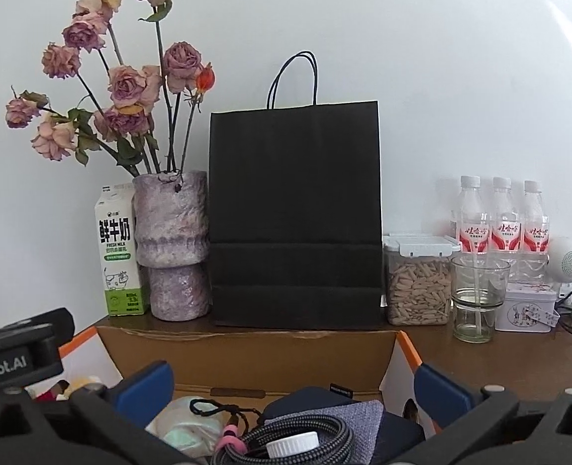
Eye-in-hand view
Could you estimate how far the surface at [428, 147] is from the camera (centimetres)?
58.1 centimetres.
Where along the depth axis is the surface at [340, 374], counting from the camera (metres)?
0.341 metres.
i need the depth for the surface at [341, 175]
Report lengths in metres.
0.503 metres.
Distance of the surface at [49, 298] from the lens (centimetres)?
75.5 centimetres.
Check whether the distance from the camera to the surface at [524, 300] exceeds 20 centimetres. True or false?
True.
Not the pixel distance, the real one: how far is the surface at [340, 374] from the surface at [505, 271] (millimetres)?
286 millimetres.
